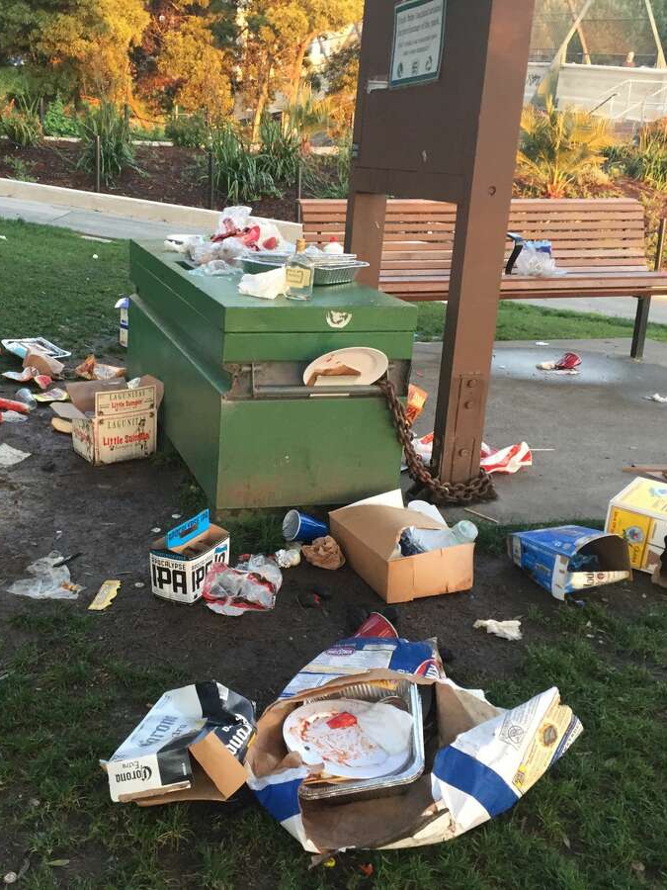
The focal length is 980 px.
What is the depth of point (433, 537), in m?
3.520
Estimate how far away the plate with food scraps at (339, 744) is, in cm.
249.0
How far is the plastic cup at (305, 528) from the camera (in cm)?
373.0
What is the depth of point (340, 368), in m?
3.736
